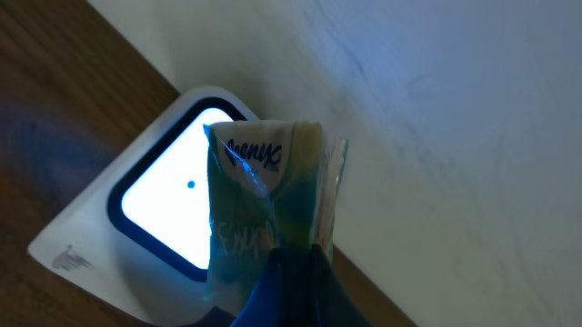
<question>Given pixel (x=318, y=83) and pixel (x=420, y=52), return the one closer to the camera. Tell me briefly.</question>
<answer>Pixel (x=420, y=52), it seems.</answer>
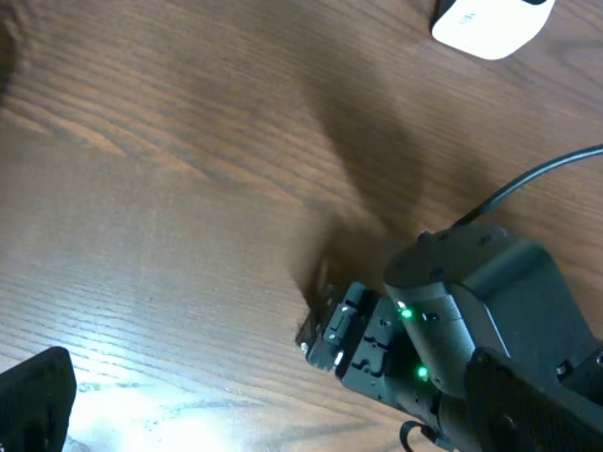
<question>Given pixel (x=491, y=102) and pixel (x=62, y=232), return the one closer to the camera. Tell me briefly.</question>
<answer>Pixel (x=62, y=232), it seems.</answer>
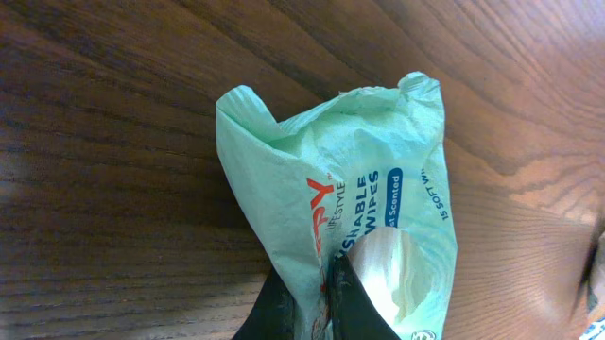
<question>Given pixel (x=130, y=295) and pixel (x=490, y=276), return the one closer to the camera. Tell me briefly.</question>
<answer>Pixel (x=130, y=295), it seems.</answer>
